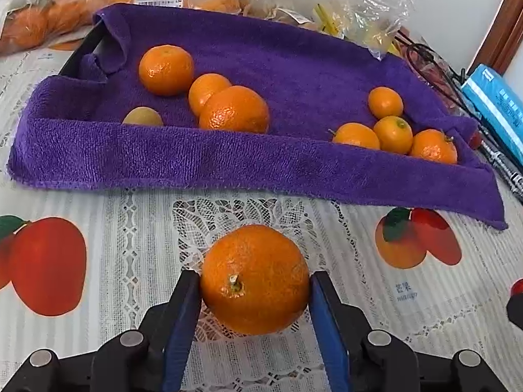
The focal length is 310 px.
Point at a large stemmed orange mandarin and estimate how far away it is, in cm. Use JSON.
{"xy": [238, 108], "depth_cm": 16.4}
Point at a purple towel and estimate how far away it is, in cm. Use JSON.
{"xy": [314, 80], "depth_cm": 29.3}
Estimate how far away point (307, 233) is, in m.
0.173
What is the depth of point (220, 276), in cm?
10.3
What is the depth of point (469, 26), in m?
0.463
